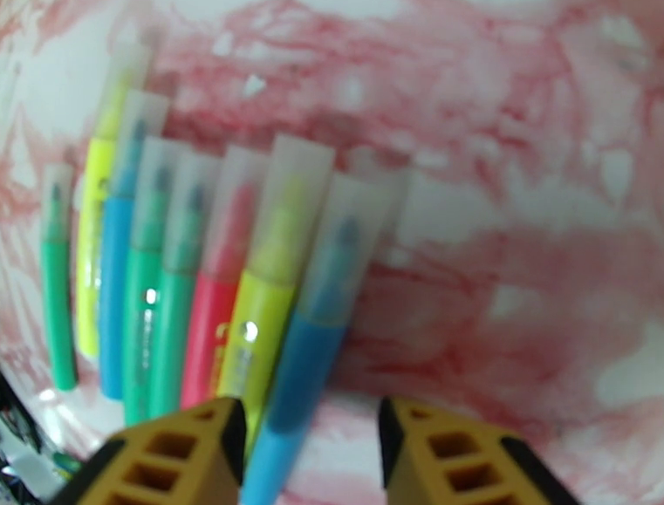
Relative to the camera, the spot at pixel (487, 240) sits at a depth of 8.4 cm.
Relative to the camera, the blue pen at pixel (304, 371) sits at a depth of 9.4 cm.
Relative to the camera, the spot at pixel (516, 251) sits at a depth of 8.2 cm.
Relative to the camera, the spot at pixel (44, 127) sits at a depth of 13.5 cm.
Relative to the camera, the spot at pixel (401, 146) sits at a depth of 8.6 cm.
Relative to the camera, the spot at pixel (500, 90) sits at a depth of 7.5 cm.
